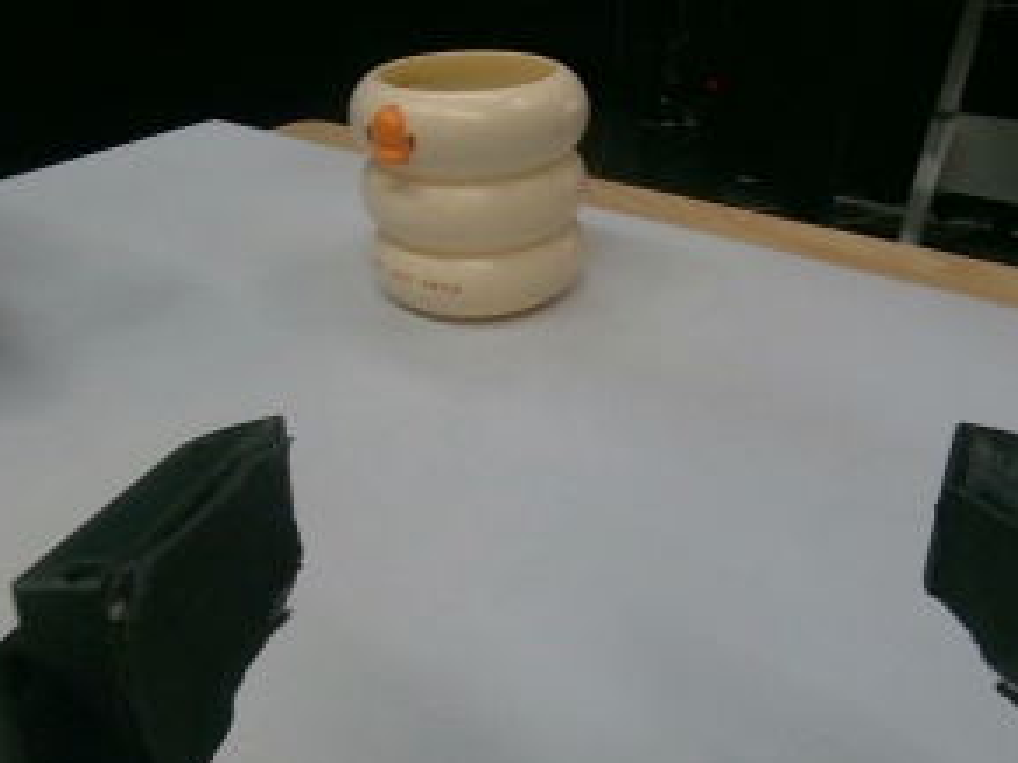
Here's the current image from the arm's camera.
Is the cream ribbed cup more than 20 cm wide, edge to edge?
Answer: no
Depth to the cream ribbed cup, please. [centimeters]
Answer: 31.0
